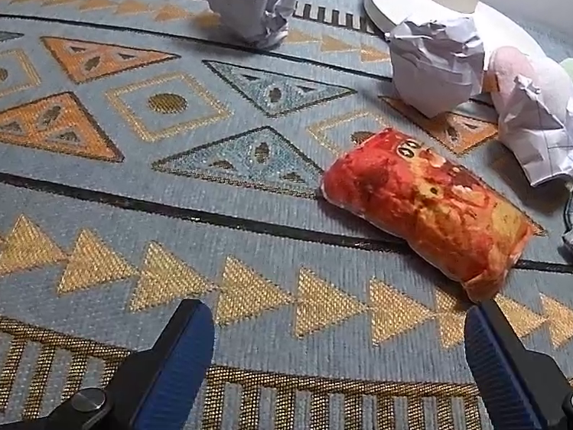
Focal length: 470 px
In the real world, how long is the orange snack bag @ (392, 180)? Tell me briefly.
around 7.9 cm
